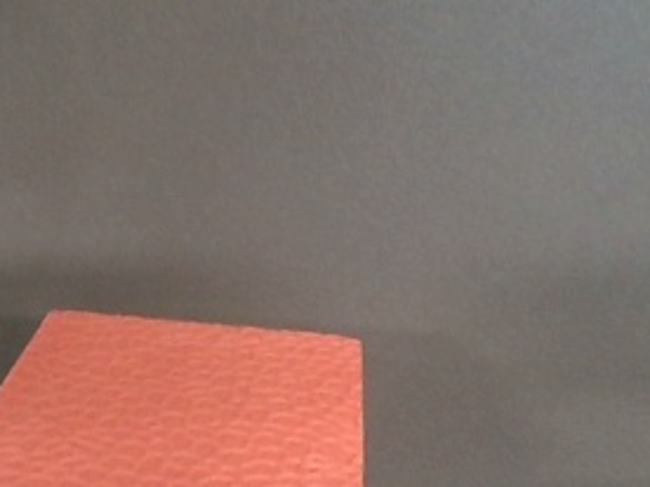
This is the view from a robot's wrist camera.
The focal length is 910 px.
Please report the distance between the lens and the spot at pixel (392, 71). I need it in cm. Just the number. 21
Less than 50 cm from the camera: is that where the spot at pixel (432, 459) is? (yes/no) yes
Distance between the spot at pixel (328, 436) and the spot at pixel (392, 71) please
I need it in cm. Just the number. 10
